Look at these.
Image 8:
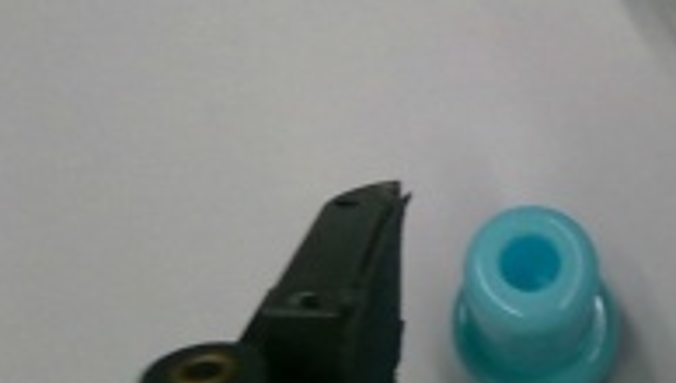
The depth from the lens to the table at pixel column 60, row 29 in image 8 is nineteen centimetres.
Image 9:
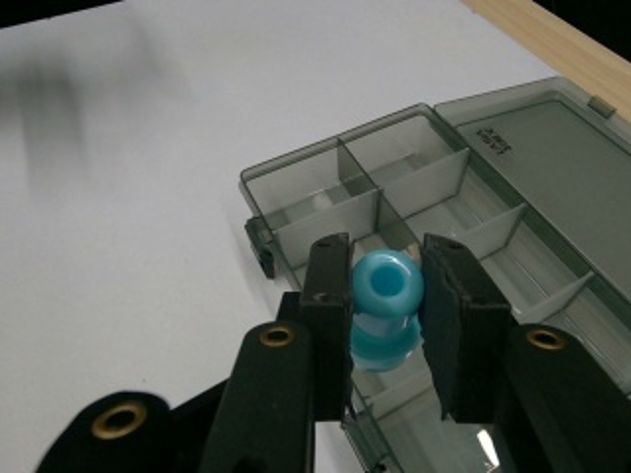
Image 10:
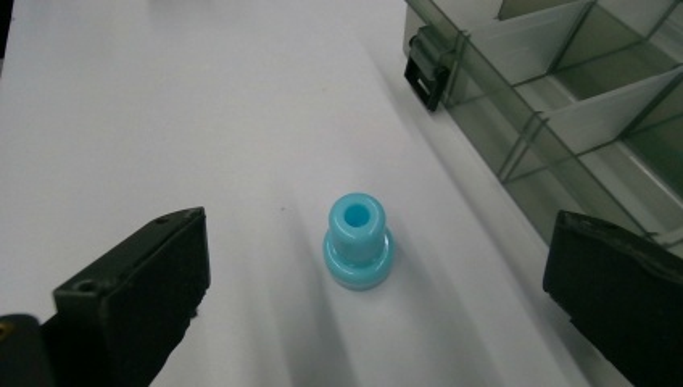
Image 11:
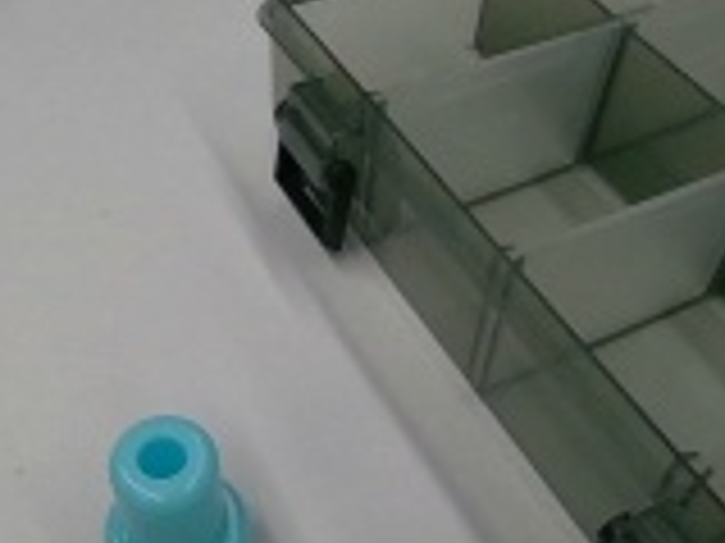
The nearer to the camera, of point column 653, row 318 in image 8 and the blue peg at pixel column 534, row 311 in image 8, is the blue peg at pixel column 534, row 311 in image 8.
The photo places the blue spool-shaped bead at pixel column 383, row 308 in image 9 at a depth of eight centimetres.
